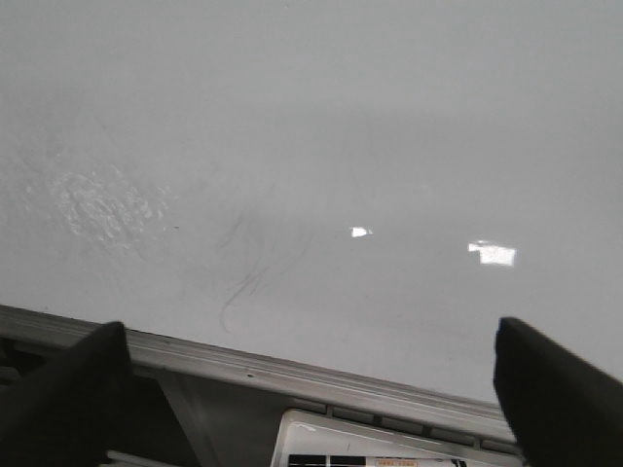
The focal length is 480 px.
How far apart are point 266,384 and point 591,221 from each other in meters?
0.198

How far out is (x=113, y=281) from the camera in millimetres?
302

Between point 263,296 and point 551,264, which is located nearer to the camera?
point 551,264

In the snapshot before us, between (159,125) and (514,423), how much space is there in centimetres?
25.1

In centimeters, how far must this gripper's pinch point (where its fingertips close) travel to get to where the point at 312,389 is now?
17.3

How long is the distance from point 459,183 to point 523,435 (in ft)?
0.563

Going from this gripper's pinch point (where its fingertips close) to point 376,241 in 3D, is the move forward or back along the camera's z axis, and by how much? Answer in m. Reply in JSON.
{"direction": "forward", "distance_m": 0.150}

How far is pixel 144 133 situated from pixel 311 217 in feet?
0.376

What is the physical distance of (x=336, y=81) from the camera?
0.266 meters

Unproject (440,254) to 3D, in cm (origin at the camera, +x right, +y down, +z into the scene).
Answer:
(6.8, 1.7, 26.1)

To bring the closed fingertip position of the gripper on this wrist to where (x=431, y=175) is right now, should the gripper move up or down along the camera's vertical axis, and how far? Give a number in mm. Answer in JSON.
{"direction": "up", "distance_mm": 58}

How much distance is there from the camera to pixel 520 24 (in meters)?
0.245

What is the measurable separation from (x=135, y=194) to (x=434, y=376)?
20.7cm

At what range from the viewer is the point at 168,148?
0.289 metres

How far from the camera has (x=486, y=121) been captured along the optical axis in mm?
251

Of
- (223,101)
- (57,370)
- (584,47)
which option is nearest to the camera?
(57,370)

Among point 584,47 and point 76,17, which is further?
point 76,17

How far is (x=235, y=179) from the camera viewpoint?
28.2cm

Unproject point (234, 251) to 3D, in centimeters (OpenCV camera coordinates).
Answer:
(-4.9, 1.7, 28.5)

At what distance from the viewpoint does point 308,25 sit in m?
0.266

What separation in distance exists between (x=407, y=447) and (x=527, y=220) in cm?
23.9

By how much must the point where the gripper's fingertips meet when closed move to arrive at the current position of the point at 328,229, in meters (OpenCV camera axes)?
(0.007, -0.029, 0.155)

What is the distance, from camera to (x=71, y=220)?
0.305m

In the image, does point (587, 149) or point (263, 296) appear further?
point (263, 296)

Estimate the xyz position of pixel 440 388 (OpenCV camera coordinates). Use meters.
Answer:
(0.069, 0.092, 0.266)

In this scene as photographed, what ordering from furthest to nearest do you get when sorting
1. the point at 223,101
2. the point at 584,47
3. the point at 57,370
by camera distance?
the point at 223,101, the point at 584,47, the point at 57,370

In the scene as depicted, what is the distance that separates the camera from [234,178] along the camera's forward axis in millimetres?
282
